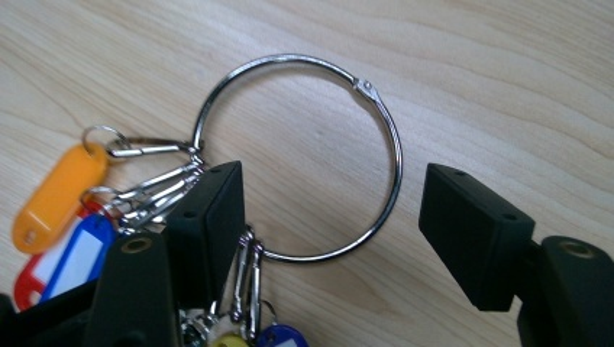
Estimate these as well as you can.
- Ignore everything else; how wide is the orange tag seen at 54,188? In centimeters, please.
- 1.8 centimeters
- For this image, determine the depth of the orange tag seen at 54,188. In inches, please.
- 4.7 inches
